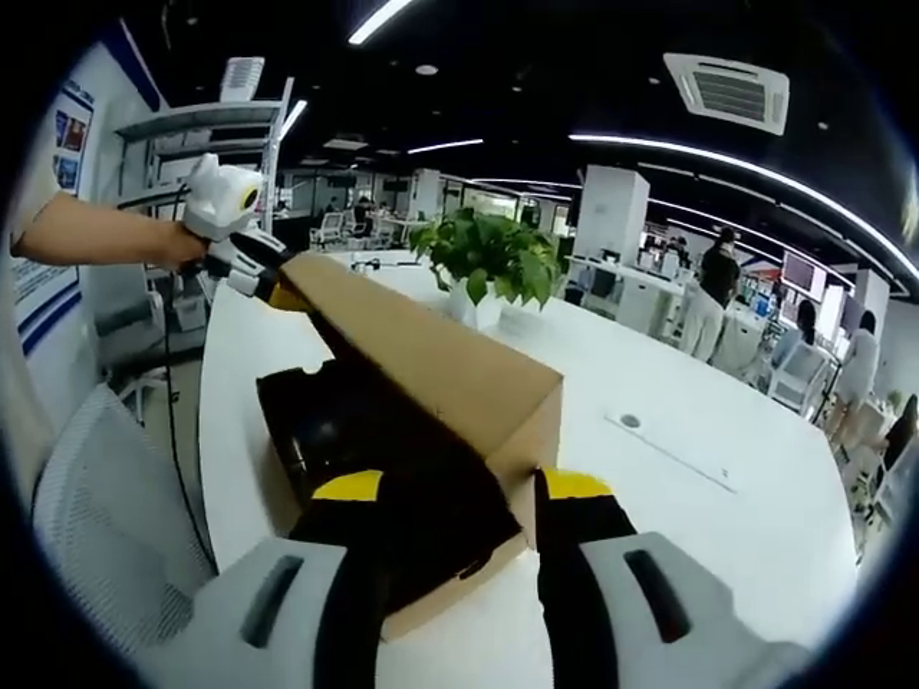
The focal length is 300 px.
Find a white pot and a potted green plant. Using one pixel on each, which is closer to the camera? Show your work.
White pot: pixel (483, 316), depth ~ 75.6 cm
Potted green plant: pixel (496, 259), depth ~ 65.1 cm
Depths: 65.1 < 75.6
Closer to the camera: potted green plant
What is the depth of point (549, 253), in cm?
69.3
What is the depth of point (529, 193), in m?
5.952
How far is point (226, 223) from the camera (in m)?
0.207
